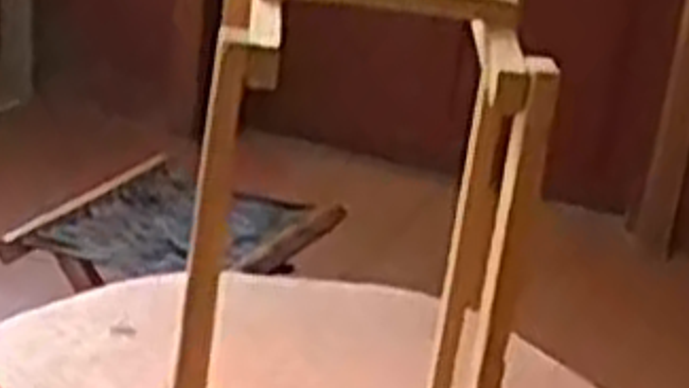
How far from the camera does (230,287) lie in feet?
3.867

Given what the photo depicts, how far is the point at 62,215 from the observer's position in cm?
148.1

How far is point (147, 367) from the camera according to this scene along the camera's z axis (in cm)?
101.7

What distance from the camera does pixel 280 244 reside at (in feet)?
4.937

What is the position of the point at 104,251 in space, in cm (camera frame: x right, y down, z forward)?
(-24.1, 5.8, 143.8)

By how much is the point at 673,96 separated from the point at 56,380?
121.5cm

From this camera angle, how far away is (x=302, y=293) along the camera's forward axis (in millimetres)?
1154

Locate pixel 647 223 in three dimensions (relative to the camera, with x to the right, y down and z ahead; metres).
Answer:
(0.464, 0.046, 2.181)

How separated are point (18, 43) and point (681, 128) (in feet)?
3.556

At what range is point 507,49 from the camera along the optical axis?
0.741 m

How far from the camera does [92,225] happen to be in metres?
1.473

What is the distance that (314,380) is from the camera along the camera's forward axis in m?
1.174

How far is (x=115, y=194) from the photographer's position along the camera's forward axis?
1.517 metres

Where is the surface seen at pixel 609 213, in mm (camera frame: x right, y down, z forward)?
(413, 30, 2221)
